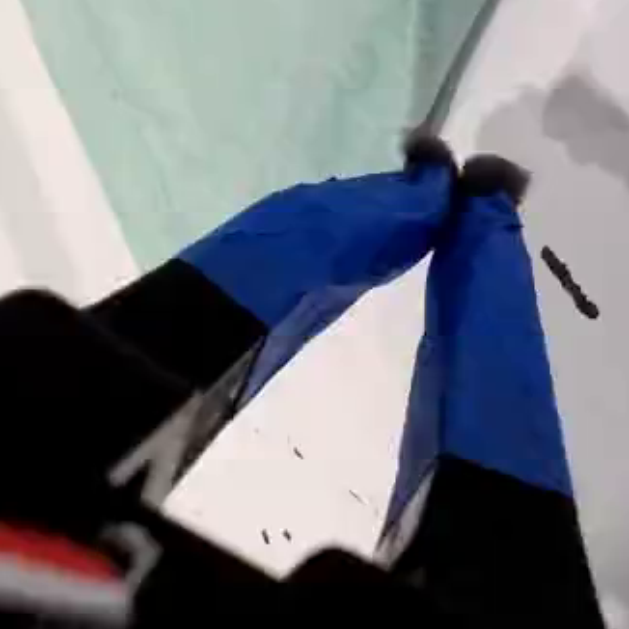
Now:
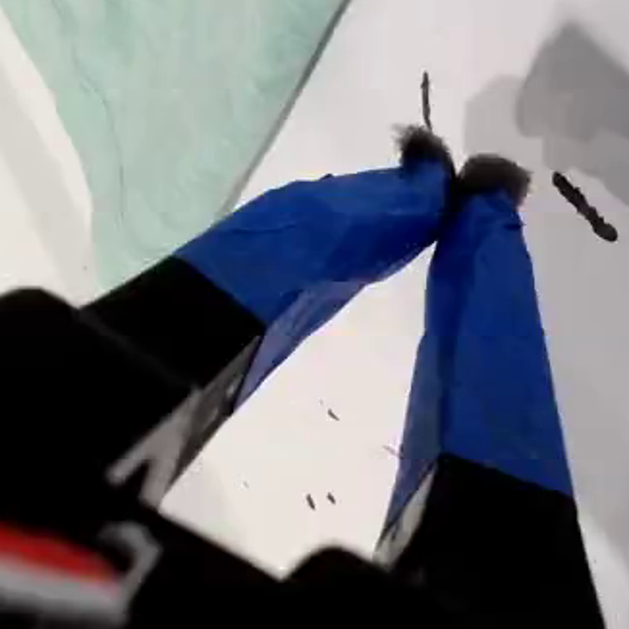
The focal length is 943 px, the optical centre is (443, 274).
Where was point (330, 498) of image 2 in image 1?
[286, 535]
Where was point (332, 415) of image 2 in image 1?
[298, 454]
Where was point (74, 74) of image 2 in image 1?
[67, 89]
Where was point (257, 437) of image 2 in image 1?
[218, 466]
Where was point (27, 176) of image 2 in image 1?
[4, 184]
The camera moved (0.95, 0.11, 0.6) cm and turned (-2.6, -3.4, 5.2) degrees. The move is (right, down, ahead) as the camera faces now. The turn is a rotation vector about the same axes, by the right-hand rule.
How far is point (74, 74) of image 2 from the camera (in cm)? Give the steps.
Match in image 1: (67, 89)
Lens distortion: small
With the camera's turn undone = (67, 89) rotated by (2.6, 3.4, -5.2) degrees = (111, 81)
Disparity in x = 111 - 74 = 37 px
Pixels from centre = 111 - 443 = -332 px
Depth = (focal length · move right - pixels from centre · move ahead) / disparity = (943 · 0.95 - (-332) · 0.6) / 37 = (895.85 - (-199.2)) / 37 = 1095.05 / 37 = 29.6 cm
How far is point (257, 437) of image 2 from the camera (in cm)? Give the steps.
Match in image 1: (218, 466)
Lens distortion: small
With the camera's turn undone = (218, 466) rotated by (2.6, 3.4, -5.2) degrees = (294, 437)
Disparity in x = 294 - 257 = 37 px
Pixels from centre = 294 - 443 = -149 px
Depth = (focal length · move right - pixels from centre · move ahead) / disparity = (943 · 0.95 - (-149) · 0.6) / 37 = (895.85 - (-89.4)) / 37 = 985.25 / 37 = 26.6 cm
